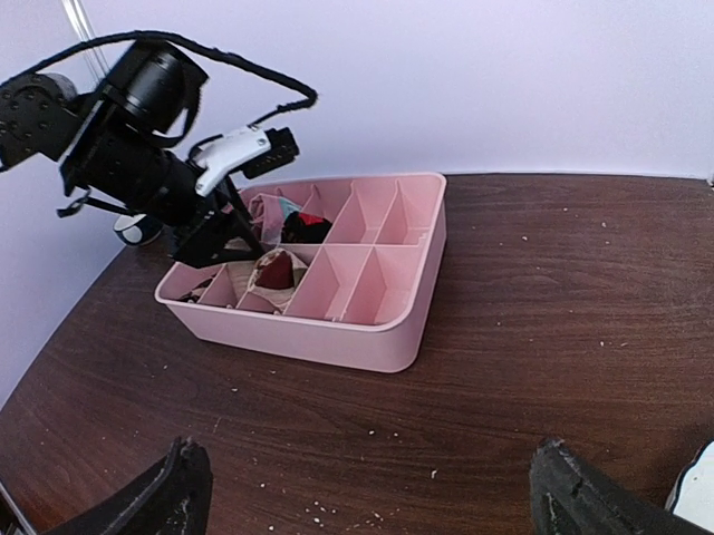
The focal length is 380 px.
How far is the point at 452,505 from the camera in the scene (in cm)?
24.2

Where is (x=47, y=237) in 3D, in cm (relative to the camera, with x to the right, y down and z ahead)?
(-64.7, -5.6, 58.8)

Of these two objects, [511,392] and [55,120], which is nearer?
[55,120]

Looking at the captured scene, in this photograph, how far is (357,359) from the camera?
0.337 metres

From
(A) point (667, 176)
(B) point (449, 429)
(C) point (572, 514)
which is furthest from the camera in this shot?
(A) point (667, 176)

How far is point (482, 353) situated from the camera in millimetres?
337

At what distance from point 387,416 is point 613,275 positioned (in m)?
0.286

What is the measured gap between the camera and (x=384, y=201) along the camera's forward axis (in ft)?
1.586

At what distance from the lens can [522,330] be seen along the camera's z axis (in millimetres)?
344

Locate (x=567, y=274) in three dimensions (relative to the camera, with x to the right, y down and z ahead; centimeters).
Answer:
(22.6, 1.1, 37.7)

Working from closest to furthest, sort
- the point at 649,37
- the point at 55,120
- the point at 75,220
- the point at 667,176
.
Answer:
the point at 55,120 → the point at 649,37 → the point at 667,176 → the point at 75,220

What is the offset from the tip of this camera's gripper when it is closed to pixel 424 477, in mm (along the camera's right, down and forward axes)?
(47, 114, 173)

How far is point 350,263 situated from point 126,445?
1.113 feet

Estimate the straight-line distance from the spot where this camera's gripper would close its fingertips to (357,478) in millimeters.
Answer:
222

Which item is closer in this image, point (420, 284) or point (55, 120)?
point (55, 120)

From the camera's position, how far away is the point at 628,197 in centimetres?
44.0

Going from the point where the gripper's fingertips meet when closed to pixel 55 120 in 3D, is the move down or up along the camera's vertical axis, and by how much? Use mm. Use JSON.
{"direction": "up", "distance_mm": 154}

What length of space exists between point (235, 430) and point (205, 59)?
62.6cm

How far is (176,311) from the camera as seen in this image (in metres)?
0.399

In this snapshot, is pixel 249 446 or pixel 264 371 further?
pixel 264 371

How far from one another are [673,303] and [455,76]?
0.419m

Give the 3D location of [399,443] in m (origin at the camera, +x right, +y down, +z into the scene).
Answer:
(0.031, 0.150, 0.294)

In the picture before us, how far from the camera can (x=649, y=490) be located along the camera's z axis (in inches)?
7.68

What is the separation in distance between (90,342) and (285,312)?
16.16 inches

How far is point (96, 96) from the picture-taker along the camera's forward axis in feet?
0.683

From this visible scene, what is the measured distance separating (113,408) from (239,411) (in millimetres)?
200

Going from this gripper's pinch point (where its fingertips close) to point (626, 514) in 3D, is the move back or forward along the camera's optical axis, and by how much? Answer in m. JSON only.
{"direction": "back", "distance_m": 0.043}
